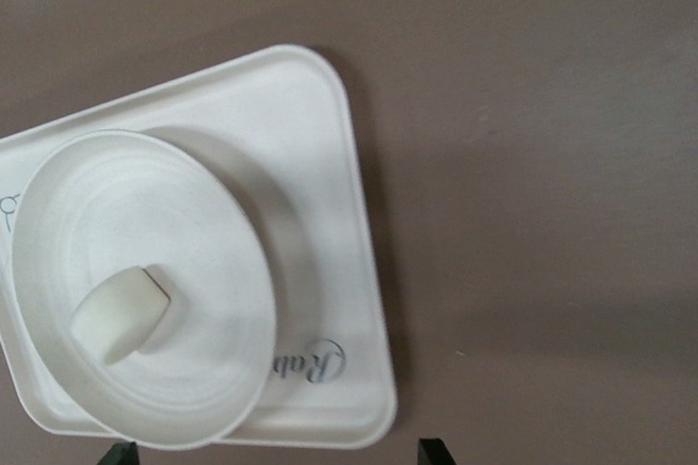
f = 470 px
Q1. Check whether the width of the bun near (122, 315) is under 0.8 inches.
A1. nope

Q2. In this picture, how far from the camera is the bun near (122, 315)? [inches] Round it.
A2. The depth is 12 inches.

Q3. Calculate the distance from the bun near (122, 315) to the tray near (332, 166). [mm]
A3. My estimate is 171 millimeters.

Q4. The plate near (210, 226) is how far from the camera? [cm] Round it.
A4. Depth: 28 centimeters.

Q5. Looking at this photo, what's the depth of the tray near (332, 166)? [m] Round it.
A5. 0.25 meters from the camera.

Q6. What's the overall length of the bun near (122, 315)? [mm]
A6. 68 millimeters, roughly.

